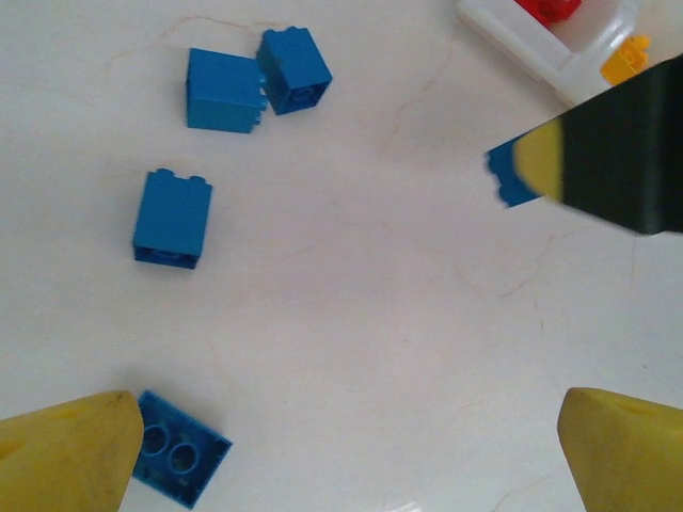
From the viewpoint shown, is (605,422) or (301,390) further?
(301,390)

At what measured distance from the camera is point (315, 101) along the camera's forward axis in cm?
28.4

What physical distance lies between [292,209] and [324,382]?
10.7 centimetres

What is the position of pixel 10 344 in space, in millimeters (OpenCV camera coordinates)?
(-151, 40, 189)

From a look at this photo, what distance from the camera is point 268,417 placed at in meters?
0.23

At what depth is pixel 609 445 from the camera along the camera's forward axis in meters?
0.08

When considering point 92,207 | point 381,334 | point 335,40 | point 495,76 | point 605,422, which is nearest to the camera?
point 605,422

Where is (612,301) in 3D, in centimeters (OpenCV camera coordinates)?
(23.8, 4.1, 36.6)

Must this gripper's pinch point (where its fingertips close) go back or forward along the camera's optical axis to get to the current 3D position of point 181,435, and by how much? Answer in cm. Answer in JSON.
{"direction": "forward", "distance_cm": 9.7}

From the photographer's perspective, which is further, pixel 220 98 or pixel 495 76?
pixel 495 76

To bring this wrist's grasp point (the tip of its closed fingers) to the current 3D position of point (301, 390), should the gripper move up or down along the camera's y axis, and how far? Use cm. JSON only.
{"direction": "down", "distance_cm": 4.2}

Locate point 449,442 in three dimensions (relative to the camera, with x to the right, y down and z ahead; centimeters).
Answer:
(6.9, 12.0, 26.8)

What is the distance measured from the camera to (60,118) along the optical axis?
0.22 metres

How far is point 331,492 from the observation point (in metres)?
0.23

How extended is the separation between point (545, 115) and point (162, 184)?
350 millimetres

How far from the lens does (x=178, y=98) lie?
0.821 ft

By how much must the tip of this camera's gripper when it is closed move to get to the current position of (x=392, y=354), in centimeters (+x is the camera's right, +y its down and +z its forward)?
(3.0, 2.8, 17.3)

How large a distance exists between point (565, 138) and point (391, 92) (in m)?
0.18

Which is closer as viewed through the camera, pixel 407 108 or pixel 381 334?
pixel 381 334

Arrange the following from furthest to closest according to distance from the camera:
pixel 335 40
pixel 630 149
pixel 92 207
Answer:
pixel 335 40, pixel 92 207, pixel 630 149

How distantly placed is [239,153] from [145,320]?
112mm

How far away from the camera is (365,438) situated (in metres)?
0.25

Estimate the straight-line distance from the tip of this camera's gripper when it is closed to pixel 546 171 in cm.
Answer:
13.7

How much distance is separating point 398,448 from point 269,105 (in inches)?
9.14

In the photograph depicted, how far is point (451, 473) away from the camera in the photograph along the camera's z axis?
0.864 ft

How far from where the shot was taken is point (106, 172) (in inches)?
8.82

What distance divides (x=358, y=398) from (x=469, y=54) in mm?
305
